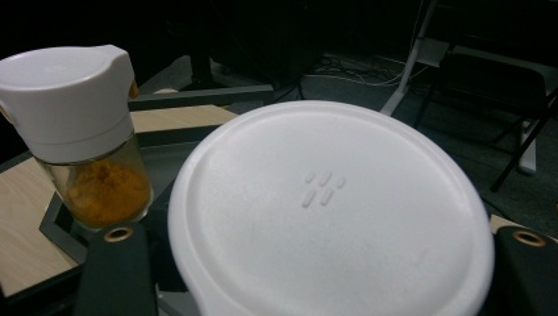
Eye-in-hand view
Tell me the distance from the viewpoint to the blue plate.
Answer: Not visible
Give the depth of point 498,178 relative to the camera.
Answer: 145cm
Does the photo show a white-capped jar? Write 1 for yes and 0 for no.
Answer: 1
